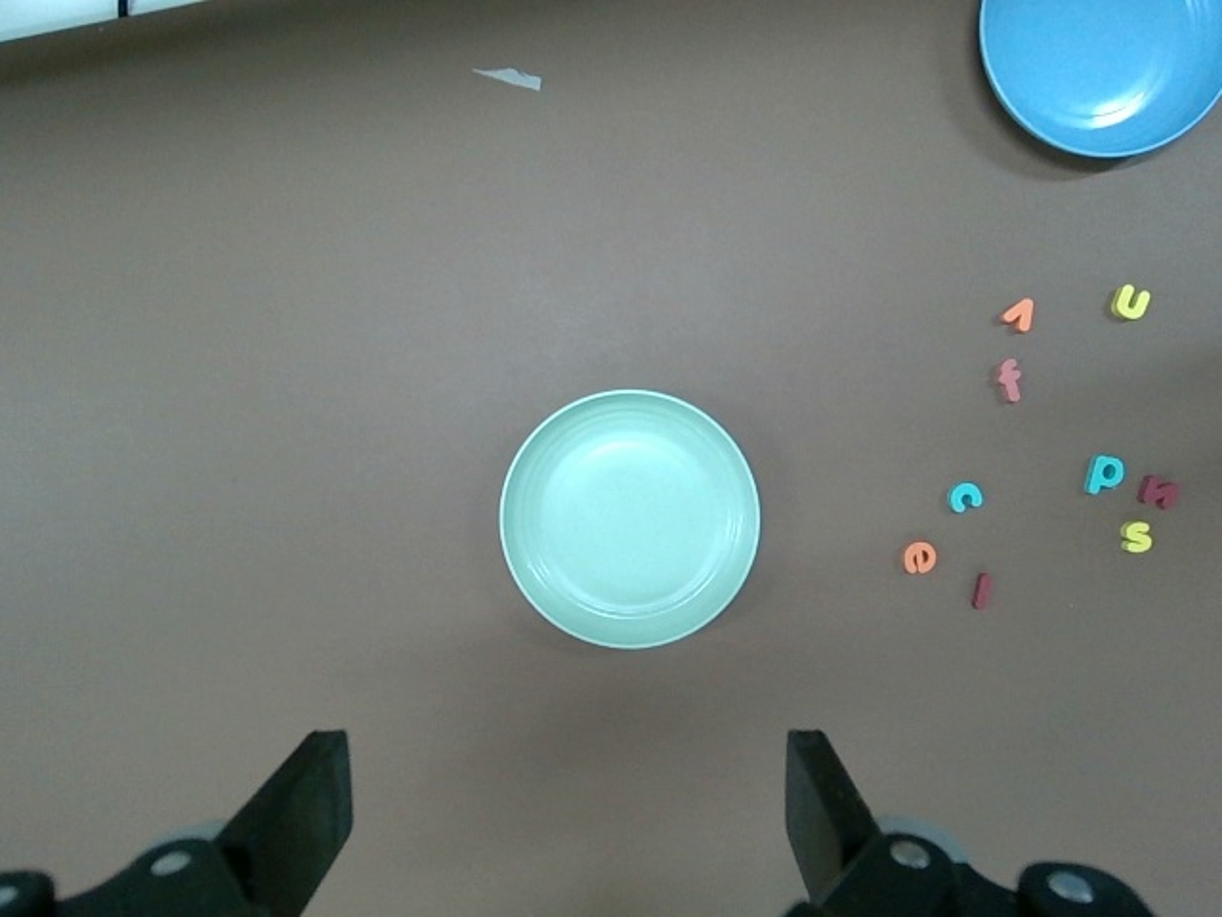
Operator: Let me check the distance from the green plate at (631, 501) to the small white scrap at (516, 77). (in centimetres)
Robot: ~34.0 centimetres
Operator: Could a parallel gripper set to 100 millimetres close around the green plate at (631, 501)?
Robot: No
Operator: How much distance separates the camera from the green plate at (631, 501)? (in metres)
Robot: 0.580 metres or so.
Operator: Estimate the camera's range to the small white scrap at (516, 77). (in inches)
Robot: I'd estimate 22.4 inches.
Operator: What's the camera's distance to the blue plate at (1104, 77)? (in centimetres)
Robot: 56.7 centimetres.
